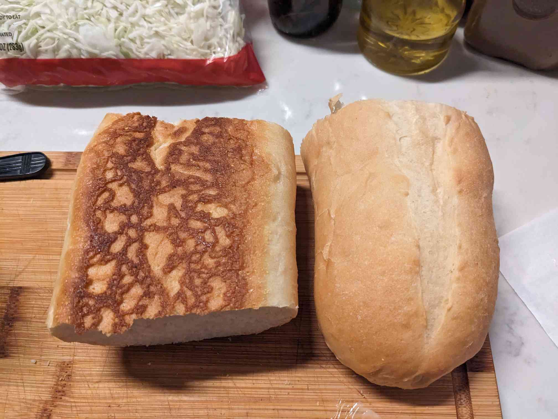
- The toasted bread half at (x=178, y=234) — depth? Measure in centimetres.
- roughly 30.7 centimetres
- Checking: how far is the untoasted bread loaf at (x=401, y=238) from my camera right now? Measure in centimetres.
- roughly 29.2 centimetres
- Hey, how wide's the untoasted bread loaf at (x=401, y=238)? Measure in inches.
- roughly 3.7 inches
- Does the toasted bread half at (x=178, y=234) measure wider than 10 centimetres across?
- yes
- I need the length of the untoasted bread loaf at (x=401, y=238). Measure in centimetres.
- roughly 15.1 centimetres
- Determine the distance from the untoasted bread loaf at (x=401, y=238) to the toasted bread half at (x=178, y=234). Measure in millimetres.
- roughly 118 millimetres
